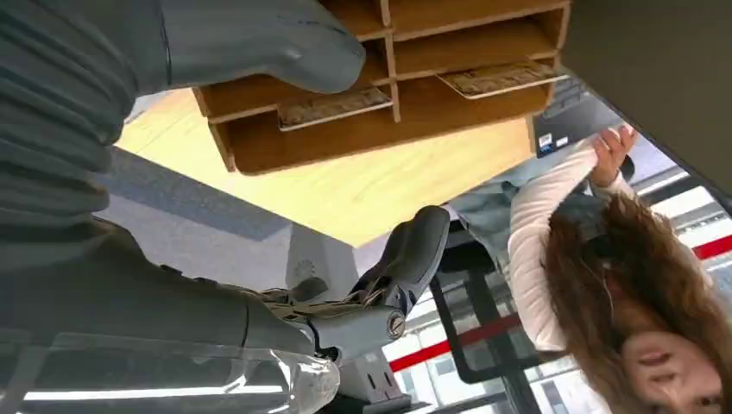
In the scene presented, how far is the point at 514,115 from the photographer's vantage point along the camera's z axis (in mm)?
223

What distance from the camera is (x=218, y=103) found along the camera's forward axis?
0.194 meters

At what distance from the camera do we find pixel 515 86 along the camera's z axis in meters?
0.187

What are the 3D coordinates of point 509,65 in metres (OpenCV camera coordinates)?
(0.081, -0.081, 0.210)

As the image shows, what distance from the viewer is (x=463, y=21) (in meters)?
0.191

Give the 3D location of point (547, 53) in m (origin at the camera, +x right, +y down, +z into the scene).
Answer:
(0.105, -0.091, 0.216)

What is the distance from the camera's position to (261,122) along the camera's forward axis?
0.724ft

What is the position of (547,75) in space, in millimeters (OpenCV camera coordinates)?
(95, -70, 194)

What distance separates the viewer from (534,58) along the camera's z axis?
0.707ft

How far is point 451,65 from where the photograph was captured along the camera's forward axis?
0.686 ft

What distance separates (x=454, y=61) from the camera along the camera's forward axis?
0.689ft

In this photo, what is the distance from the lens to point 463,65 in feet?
0.690
